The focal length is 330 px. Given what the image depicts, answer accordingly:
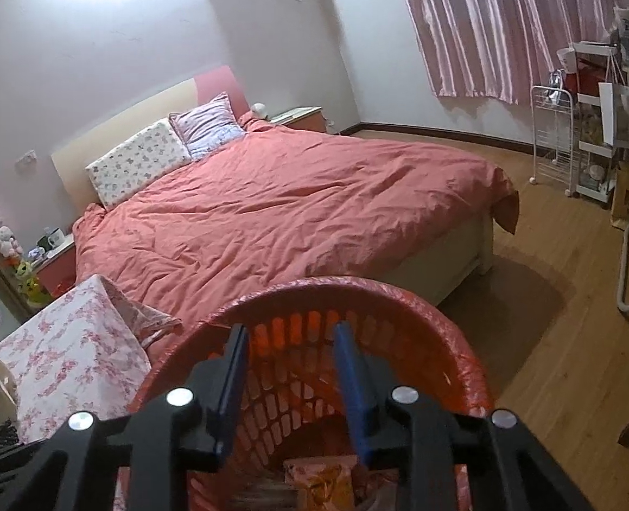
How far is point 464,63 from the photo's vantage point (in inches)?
71.80

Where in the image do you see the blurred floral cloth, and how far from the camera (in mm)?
(64, 361), 299 mm

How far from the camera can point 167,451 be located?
5.7 cm

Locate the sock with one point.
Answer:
(376, 503)

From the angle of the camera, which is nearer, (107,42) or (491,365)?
(491,365)

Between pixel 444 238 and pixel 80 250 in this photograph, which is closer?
pixel 444 238

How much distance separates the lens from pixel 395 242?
779mm

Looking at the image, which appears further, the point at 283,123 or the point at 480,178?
the point at 283,123

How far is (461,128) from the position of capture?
225.9 centimetres

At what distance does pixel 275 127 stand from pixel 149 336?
1.75 metres

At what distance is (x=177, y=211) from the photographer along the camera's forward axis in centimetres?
141.3

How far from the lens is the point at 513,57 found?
1.47 m

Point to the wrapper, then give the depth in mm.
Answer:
(325, 489), 337 mm

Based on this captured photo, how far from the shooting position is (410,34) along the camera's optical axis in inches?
81.48

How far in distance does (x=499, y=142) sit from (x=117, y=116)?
2690mm

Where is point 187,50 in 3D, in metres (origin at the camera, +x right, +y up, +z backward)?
(-0.925, 1.539, -2.023)

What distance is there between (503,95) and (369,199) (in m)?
1.59

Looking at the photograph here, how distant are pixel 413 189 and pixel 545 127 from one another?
151.2cm

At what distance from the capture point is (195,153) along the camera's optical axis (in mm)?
2054

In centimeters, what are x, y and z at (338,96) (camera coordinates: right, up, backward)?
(24.0, 148.5, -287.0)
